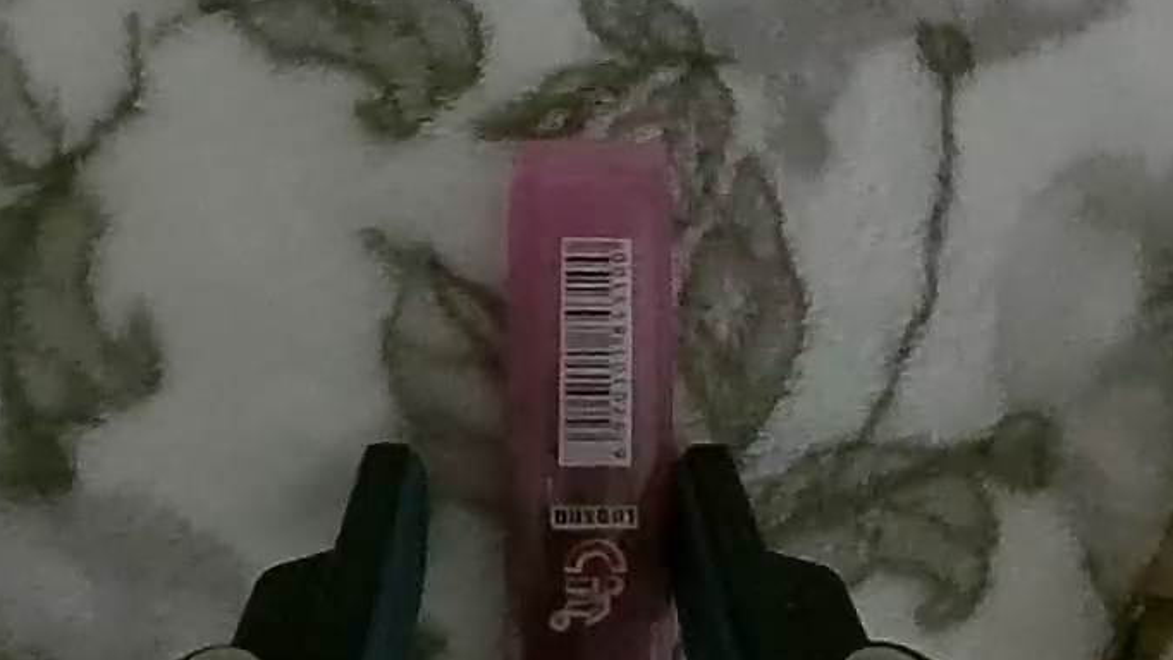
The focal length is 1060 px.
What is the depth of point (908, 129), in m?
0.137
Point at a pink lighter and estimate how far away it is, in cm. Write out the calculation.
Position in the image: (592, 480)
Edges: (512, 475), (667, 476)
Apparent size = sqrt((667 - 512)**2 + (476 - 475)**2) = 155 px
True size ~ 1.7 cm
Depth = focal length * true size / apparent size = 1060 * 1.7 / 155 = 11.6 cm
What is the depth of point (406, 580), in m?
0.100
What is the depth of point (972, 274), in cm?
13.3
